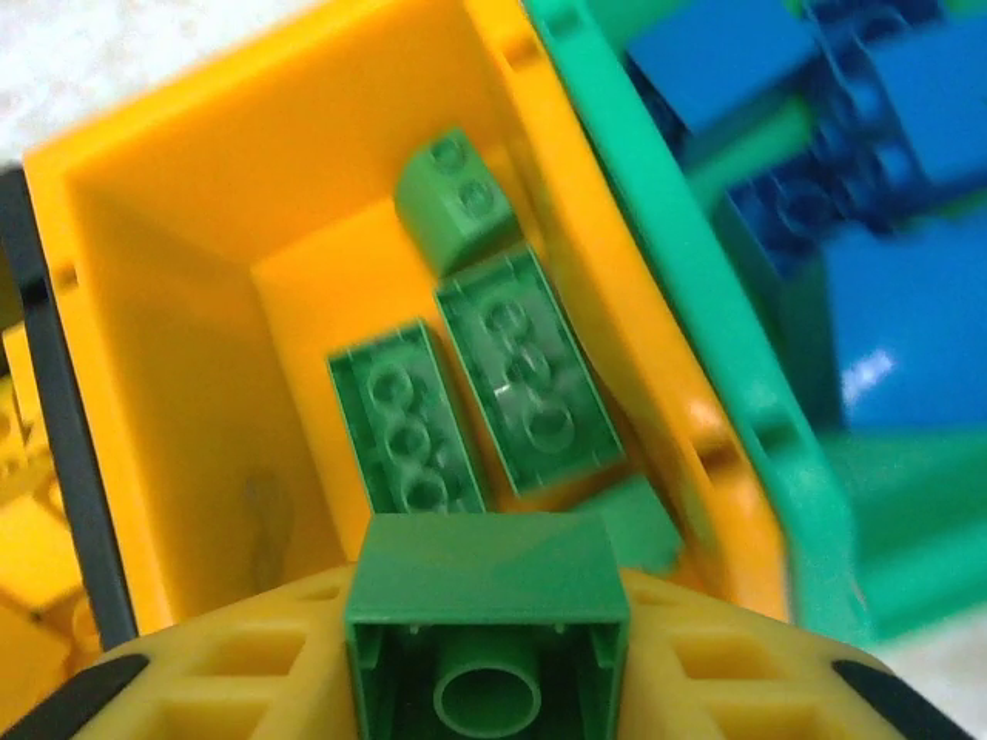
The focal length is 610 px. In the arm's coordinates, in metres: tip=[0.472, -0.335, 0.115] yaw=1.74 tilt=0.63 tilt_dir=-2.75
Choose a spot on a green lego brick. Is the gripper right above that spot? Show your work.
Green lego brick: pixel (546, 417)
Where the gripper would land: (488, 596)
Error right in the picture ≈ 0.006 m
Error up in the picture ≈ 0.034 m
Picture right, in the arm's axes = (cos(yaw), sin(yaw)) = (cos(1.74), sin(1.74)) = (-0.168, 0.986)
Picture up, in the arm's axes = (-sin(yaw), cos(yaw)) = (-0.986, -0.168)
Move = error right * picture right + error up * picture up = 0.006 * (-0.168, 0.986) + 0.034 * (-0.986, -0.168) = (-0.035, 0.000) m
Target = tip + move = (0.472, -0.335) + (-0.035, 0.000) = (0.437, -0.335) m
Distance to move = sqrt((-0.035)^2 + 0.000^2) = 0.035 m
Lined up (within 0.02 m)? 0.035 >= 0.02, so no
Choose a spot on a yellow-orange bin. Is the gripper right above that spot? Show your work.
Yellow-orange bin: pixel (227, 245)
Where the gripper would land: (488, 596)
Error right in the picture ≈ -0.095 m
Error up in the picture ≈ 0.089 m
Picture right, in the arm's axes = (cos(yaw), sin(yaw)) = (cos(1.74), sin(1.74)) = (-0.168, 0.986)
Picture up, in the arm's axes = (-sin(yaw), cos(yaw)) = (-0.986, -0.168)
Move = error right * picture right + error up * picture up = -0.095 * (-0.168, 0.986) + 0.089 * (-0.986, -0.168) = (-0.072, -0.109) m
Target = tip + move = (0.472, -0.335) + (-0.072, -0.109) = (0.400, -0.444) m
Distance to move = sqrt((-0.072)^2 + (-0.109)^2) = 0.131 m
Lined up (within 0.02 m)? 0.131 >= 0.02, so no
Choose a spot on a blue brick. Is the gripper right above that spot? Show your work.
Blue brick: pixel (882, 315)
Where the gripper would land: (488, 596)
Error right in the picture ≈ 0.075 m
Error up in the picture ≈ 0.050 m
Picture right, in the arm's axes = (cos(yaw), sin(yaw)) = (cos(1.74), sin(1.74)) = (-0.168, 0.986)
Picture up, in the arm's axes = (-sin(yaw), cos(yaw)) = (-0.986, -0.168)
Move = error right * picture right + error up * picture up = 0.075 * (-0.168, 0.986) + 0.050 * (-0.986, -0.168) = (-0.062, 0.066) m
Target = tip + move = (0.472, -0.335) + (-0.062, 0.066) = (0.410, -0.269) m
Distance to move = sqrt((-0.062)^2 + 0.066^2) = 0.091 m
Lined up (within 0.02 m)? 0.091 >= 0.02, so no
